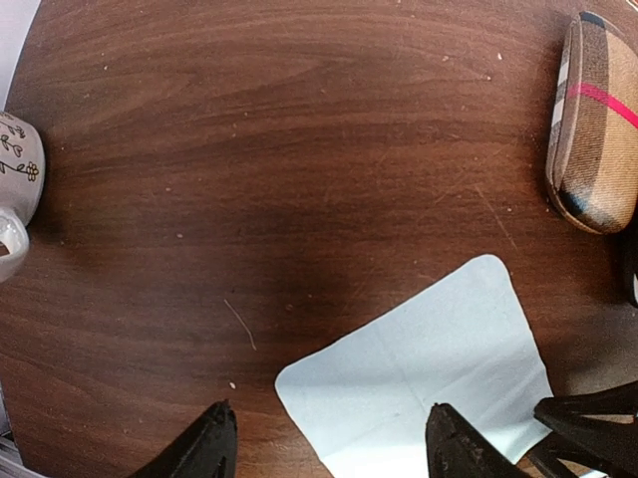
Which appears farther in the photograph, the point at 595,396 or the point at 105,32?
the point at 105,32

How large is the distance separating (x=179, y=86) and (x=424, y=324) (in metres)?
0.189

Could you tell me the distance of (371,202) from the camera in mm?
165

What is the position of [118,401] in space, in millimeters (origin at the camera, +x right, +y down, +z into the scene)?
(-125, 92, 160)

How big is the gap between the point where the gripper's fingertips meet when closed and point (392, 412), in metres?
0.082

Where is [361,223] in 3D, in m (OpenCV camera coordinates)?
(0.017, -0.013, 0.164)

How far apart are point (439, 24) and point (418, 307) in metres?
0.170

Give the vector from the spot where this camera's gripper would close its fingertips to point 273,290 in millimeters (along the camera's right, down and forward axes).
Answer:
(-28, -33, 70)

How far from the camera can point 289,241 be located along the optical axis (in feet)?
0.538

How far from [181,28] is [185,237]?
13.6 cm

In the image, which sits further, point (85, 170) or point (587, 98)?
point (85, 170)

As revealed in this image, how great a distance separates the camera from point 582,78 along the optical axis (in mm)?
135

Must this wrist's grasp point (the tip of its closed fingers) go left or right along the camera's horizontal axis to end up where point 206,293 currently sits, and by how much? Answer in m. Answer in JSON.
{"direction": "left", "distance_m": 0.063}

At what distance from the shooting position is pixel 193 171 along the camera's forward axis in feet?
0.541

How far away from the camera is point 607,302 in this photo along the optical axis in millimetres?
163

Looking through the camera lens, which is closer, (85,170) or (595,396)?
(595,396)

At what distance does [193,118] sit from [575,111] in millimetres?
209

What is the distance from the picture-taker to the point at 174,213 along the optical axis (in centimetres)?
16.4

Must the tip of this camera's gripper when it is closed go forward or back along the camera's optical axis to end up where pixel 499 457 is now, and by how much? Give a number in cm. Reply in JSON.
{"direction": "back", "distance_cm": 3.4}

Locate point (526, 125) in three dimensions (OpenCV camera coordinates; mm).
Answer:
(119, -73, 167)

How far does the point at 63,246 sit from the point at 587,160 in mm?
300

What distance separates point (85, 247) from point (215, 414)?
14.6cm

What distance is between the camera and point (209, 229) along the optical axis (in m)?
0.164

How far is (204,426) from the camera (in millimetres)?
75

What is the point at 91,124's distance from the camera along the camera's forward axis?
0.166 meters
